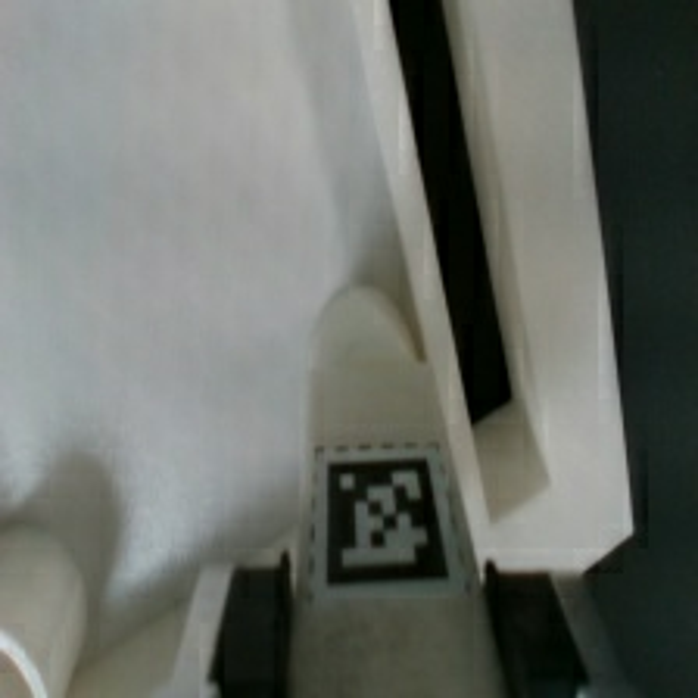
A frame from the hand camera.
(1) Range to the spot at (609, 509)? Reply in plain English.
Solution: 13.7 cm, roughly.
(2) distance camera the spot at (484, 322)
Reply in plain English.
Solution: Depth: 15.1 cm.
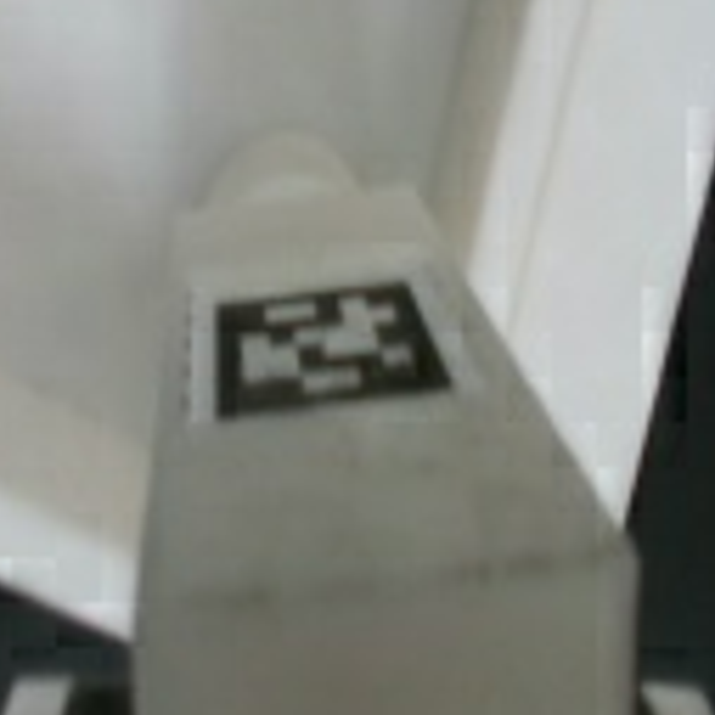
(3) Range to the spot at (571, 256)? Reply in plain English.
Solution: 12.1 cm, roughly.
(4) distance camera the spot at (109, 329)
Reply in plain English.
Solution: Depth: 14.1 cm.
